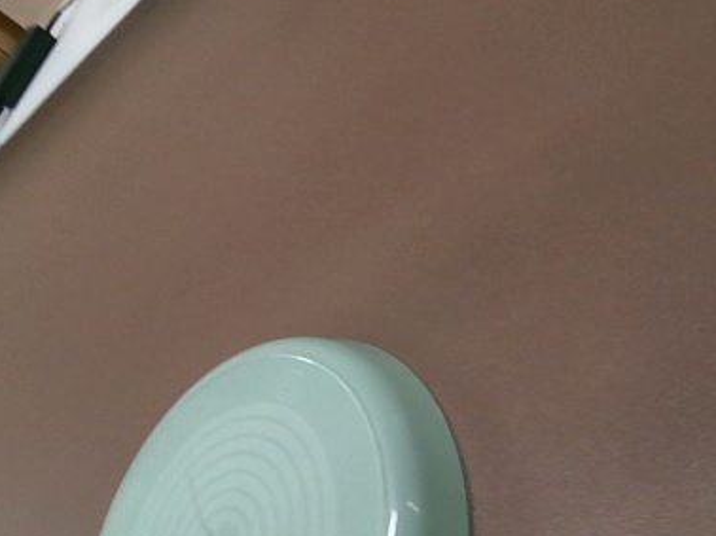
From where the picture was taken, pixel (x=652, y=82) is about 25.8 cm away.
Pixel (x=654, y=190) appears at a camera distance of 23.6 cm.
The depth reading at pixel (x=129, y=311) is 43.4 cm.
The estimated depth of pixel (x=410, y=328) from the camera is 27.7 cm.
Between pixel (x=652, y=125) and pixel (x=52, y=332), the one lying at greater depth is pixel (x=52, y=332).
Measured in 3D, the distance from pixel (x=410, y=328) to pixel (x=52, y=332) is 31.7 cm.
